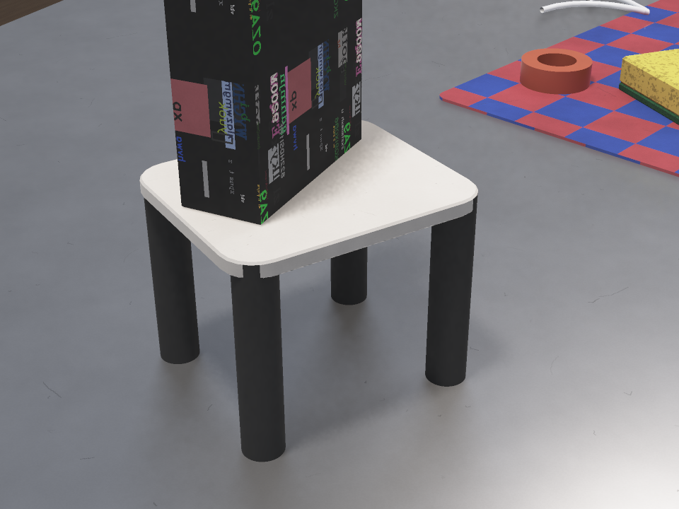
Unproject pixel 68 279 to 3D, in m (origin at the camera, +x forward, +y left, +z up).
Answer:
(0.616, 0.156, -0.014)

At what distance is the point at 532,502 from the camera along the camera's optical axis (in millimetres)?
455

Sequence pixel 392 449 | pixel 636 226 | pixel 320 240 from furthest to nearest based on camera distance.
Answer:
1. pixel 636 226
2. pixel 392 449
3. pixel 320 240

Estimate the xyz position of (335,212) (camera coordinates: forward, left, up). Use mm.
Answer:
(466, 2, 18)

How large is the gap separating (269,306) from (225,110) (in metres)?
0.082

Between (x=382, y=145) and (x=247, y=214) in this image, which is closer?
(x=247, y=214)

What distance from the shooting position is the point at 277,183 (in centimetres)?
46.0

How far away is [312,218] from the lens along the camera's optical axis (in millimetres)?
461

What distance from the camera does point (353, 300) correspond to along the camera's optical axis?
59.0 centimetres

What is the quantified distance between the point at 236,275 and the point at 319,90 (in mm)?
99

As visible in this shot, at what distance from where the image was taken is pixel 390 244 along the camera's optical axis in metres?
0.650

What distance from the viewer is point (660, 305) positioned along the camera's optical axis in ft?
1.936

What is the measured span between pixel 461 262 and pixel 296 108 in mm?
105

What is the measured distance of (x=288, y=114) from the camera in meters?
0.455

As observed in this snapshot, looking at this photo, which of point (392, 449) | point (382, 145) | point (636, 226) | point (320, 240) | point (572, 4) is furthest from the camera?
point (572, 4)

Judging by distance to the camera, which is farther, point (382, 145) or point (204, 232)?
point (382, 145)

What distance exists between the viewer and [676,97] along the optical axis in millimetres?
799

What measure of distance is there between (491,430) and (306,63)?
0.188 meters

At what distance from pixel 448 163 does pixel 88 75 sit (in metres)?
0.342

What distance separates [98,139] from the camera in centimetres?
79.1

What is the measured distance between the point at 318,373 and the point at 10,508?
0.160 metres

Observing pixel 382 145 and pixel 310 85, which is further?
pixel 382 145

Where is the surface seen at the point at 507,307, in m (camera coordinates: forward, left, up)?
(0.588, -0.092, -0.029)
